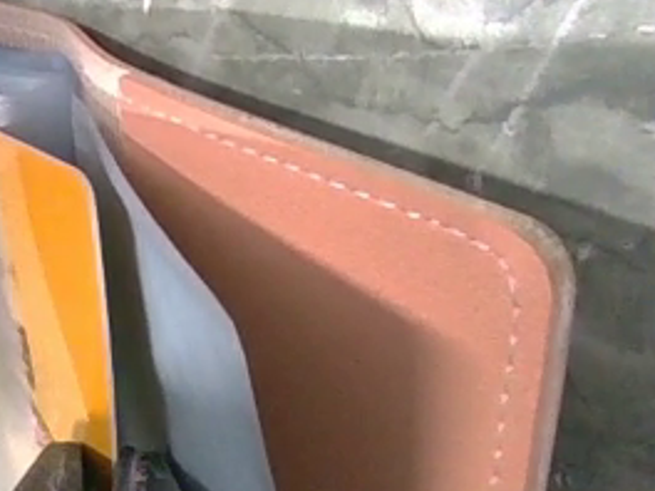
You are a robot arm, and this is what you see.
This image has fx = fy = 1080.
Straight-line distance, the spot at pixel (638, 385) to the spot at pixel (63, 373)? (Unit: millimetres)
~79 mm
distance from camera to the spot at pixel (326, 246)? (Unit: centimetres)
~12.0 cm
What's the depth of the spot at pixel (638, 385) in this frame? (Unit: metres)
~0.108 m
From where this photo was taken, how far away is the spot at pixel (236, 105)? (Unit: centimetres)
~12.8 cm
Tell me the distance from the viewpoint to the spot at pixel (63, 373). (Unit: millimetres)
~149 mm
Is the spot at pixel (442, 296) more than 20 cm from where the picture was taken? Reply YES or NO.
NO
